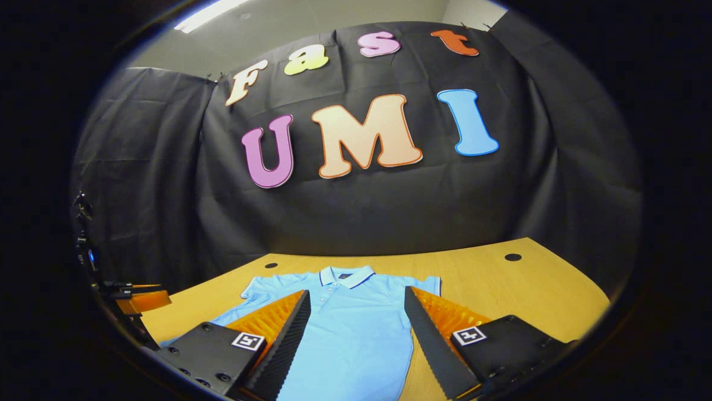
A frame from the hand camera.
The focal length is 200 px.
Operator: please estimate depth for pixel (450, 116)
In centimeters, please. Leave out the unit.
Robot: 54.6
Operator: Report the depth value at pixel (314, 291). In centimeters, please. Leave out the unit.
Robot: 45.1
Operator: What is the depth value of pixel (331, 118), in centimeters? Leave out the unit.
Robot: 65.8
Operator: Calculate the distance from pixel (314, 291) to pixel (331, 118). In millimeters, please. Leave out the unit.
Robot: 659
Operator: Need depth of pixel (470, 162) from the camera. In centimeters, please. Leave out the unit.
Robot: 54.2
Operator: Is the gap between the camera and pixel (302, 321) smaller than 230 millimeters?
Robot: Yes.
